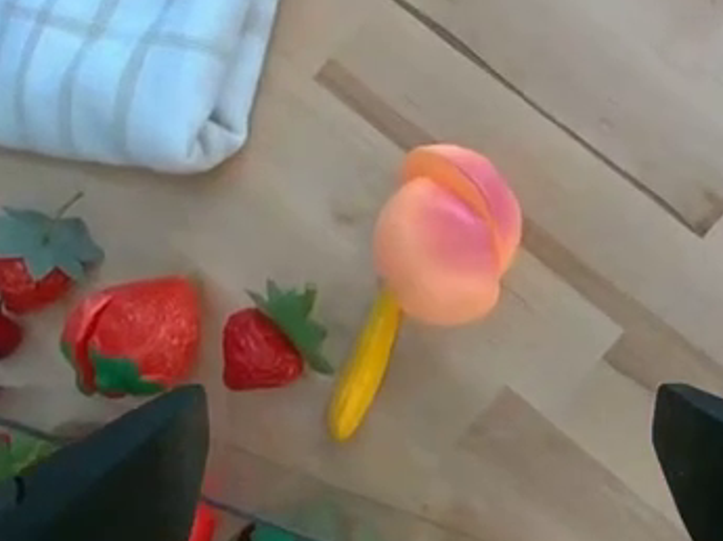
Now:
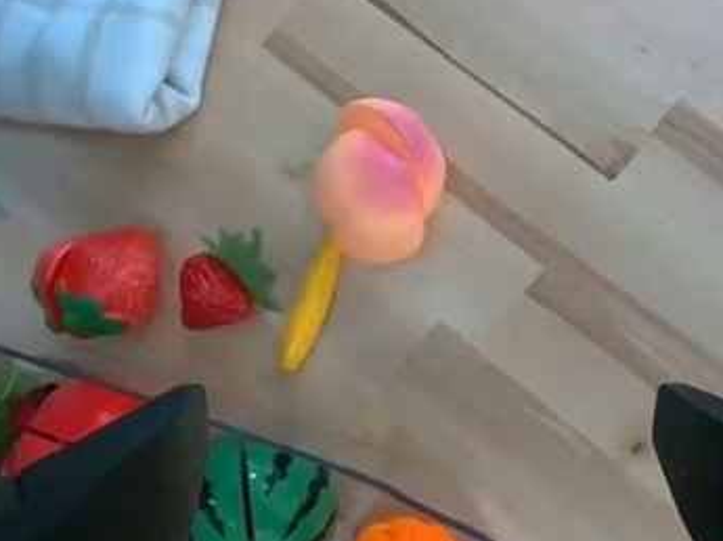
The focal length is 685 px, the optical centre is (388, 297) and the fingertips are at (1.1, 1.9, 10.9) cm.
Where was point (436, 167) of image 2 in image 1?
[514, 225]
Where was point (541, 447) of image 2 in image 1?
[618, 530]
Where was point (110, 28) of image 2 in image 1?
[152, 61]
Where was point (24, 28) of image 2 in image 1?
[57, 58]
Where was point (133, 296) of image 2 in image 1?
[172, 356]
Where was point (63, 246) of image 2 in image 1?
[98, 300]
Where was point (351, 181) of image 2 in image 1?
[417, 236]
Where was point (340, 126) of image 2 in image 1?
[405, 174]
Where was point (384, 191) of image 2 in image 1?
[455, 249]
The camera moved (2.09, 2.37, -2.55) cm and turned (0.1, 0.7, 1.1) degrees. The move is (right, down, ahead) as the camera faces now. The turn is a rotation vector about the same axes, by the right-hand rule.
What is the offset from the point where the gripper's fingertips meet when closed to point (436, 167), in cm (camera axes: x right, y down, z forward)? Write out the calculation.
In image 1: (514, 225)
Lens distortion: small
Without the rotation = (514, 225) rotated by (-0.1, -0.7, -1.1) degrees = (504, 224)
Disparity in x = 504 - 436 = 68 px
Pixels from centre = 504 - 388 = 116 px
Depth = (focal length * move right - pixels from centre * move ahead) / disparity = (685 * 2.09 - 116 * (-2.55)) / 68 = (1431.65 - (-295.8)) / 68 = 1727.45 / 68 = 25.4 cm
Right of the camera = (x - centre x) * depth / focal length = (436 - 388) * 25.4 / 685 = 1.8 cm
Down from the camera = (y - centre y) * depth / focal length = (167 - 297) * 25.4 / 685 = -4.8 cm
Offset = (right, down, depth) - fingertips = (1.8, -4.8, 25.4) - (1.1, 1.9, 10.9) = (0.7, -6.7, 14.5) cm
Is that point where the fingertips would close? no
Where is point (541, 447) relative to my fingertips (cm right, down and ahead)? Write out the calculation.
In image 1: (618, 530)
Lens distortion: small
Without the rotation = (618, 530) rotated by (-0.1, -0.7, -1.1) degrees = (613, 526)
Disparity in y = 526 - 447 = 79 px
Pixels from centre = 526 - 297 = 229 px
Depth = (focal length * move down - pixels from centre * move ahead) / disparity = (685 * 2.37 - 229 * (-2.55)) / 79 = (1623.45 - (-583.95)) / 79 = 2207.4 / 79 = 27.9 cm
Right of the camera = (x - centre x) * depth / focal length = (541 - 388) * 27.9 / 685 = 6.2 cm
Down from the camera = (y - centre y) * depth / focal length = (447 - 297) * 27.9 / 685 = 6.1 cm
Offset = (right, down, depth) - fingertips = (6.2, 6.1, 27.9) - (1.1, 1.9, 10.9) = (5.1, 4.2, 17.0) cm
Is that point where the fingertips would close? no
